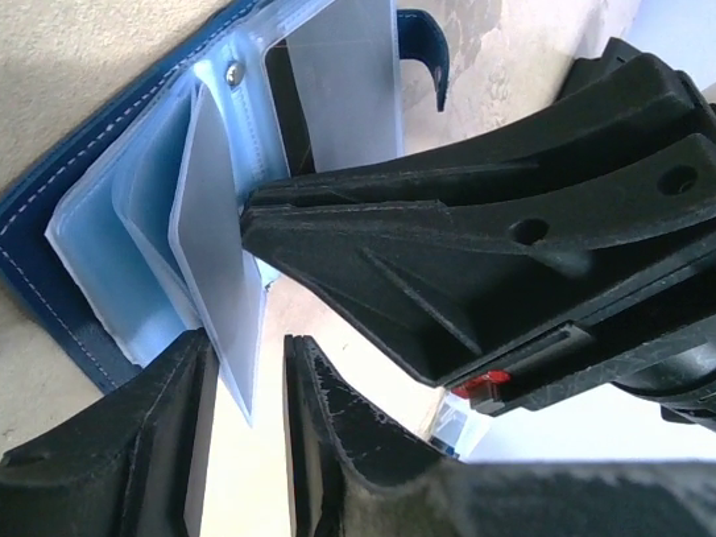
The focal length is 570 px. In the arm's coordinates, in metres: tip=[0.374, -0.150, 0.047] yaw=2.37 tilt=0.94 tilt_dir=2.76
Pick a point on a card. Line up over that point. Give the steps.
Card: pixel (219, 259)
Where the gripper would land: (177, 305)
Gap right in the picture ~ 0.005 m
Gap up in the picture ~ 0.018 m
Picture right, in the arm's axes = (cos(yaw), sin(yaw)) = (cos(2.37), sin(2.37)) = (-0.717, 0.697)
Picture up, in the arm's axes = (-sin(yaw), cos(yaw)) = (-0.697, -0.717)
Move = gap right * picture right + gap up * picture up = 0.005 * (-0.717, 0.697) + 0.018 * (-0.697, -0.717) = (-0.016, -0.009) m
Target = tip + move = (0.374, -0.150) + (-0.016, -0.009) = (0.358, -0.159) m
Length of the move = sqrt((-0.016)**2 + (-0.009)**2) = 0.018 m
Already lined up (within 0.02 m)? 0.018 < 0.02, so yes
